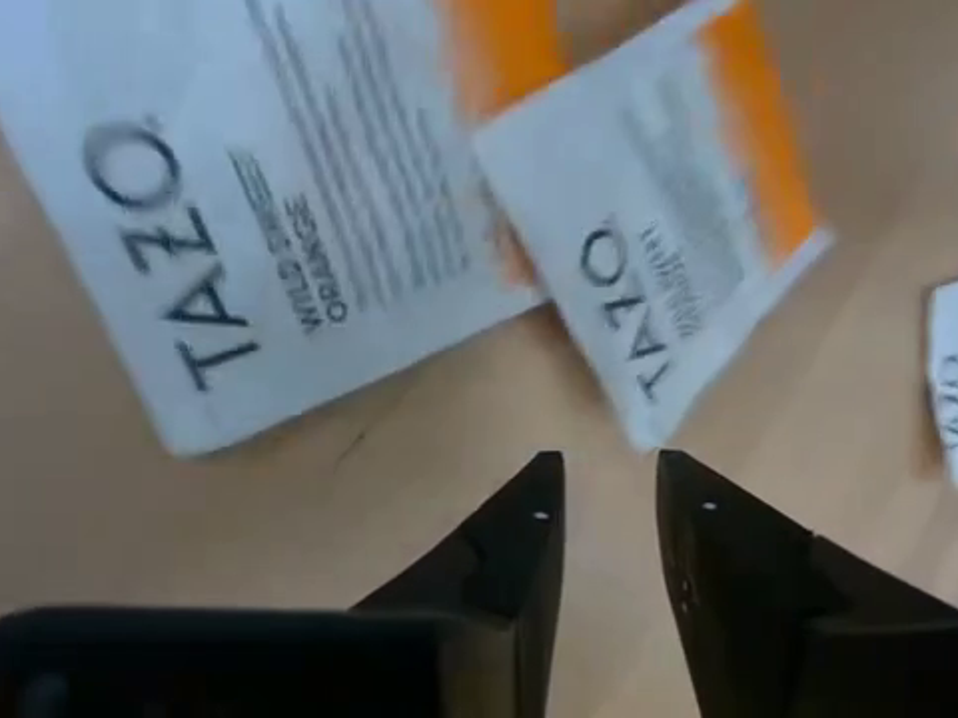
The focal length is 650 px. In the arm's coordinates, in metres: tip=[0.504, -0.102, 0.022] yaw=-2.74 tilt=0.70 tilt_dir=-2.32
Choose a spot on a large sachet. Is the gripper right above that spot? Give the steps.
Large sachet: pixel (276, 220)
Where the gripper would land: (529, 459)
Offset right in the image ≈ -0.046 m
Offset up in the image ≈ 0.041 m
Image right, in the arm's axes = (cos(yaw), sin(yaw)) = (cos(-2.74), sin(-2.74)) = (-0.920, -0.391)
Image up, in the arm's axes = (-sin(yaw), cos(yaw)) = (0.391, -0.920)
Move = offset right × image right + offset up × image up = -0.046 × (-0.920, -0.391) + 0.041 × (0.391, -0.920) = (0.058, -0.020) m
Target = tip + move = (0.504, -0.102) + (0.058, -0.020) = (0.562, -0.122) m
Distance to move = √(0.058² + (-0.020)²) = 0.061 m
Lined up (within 0.02 m)? 0.061 ≥ 0.02, so no
